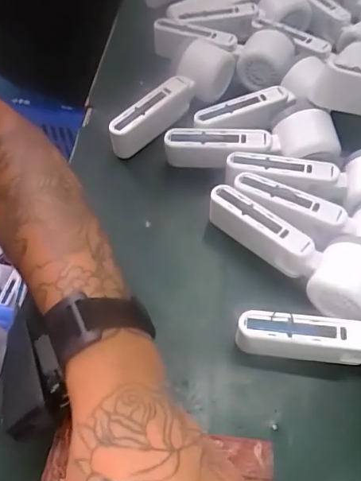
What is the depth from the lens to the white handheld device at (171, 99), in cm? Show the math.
Edges: (117, 157), (225, 50)
Physical size across the line of sight ≈ 16.0 cm
Apparent size = √((225 - 117)² + (157 - 50)²) = 152 px
Focal length ≈ 450 px
Distance from the camera = focal length × physical size / apparent size = 450 × 16.0 / 152 = 47.4 cm
